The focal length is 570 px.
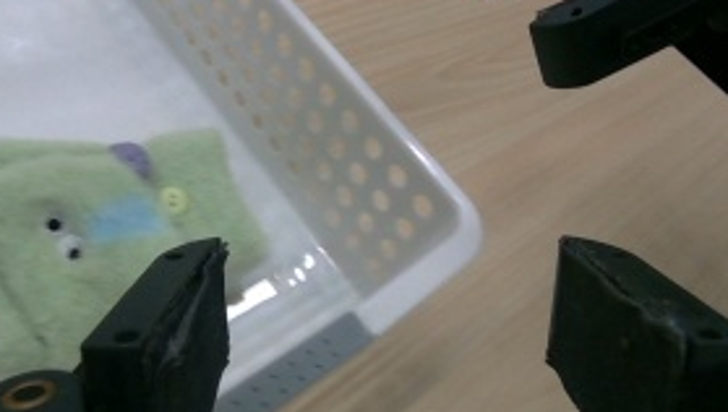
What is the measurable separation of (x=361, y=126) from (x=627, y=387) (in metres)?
0.162

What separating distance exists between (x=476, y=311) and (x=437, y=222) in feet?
0.298

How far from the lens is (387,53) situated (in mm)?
376

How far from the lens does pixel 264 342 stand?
0.235 meters

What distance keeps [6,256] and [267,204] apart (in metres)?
0.123

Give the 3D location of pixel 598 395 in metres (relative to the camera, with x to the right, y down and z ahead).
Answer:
(0.035, 0.028, 0.083)

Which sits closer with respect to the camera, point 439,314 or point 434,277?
point 434,277

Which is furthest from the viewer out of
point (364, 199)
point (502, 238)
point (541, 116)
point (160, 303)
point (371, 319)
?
point (541, 116)

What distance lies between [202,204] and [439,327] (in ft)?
0.412

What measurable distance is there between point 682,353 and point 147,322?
0.065 metres

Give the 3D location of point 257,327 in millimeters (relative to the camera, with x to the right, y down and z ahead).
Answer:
(-45, 52, 237)

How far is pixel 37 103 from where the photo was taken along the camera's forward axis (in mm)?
263

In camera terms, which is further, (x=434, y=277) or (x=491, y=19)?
(x=491, y=19)

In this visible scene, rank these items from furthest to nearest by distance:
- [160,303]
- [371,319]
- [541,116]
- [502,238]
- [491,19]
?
1. [491,19]
2. [541,116]
3. [502,238]
4. [371,319]
5. [160,303]

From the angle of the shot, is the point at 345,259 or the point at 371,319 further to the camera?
the point at 345,259

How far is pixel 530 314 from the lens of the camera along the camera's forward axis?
0.964 feet

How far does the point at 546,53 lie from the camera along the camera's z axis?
15.8 centimetres

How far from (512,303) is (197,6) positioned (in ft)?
0.714

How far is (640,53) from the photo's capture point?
6.14 inches

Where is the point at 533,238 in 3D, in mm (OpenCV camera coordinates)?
(97, 19, 326)

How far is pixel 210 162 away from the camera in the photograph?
0.746ft

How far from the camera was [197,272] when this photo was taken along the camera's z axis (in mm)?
87

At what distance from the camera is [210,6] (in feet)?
0.886
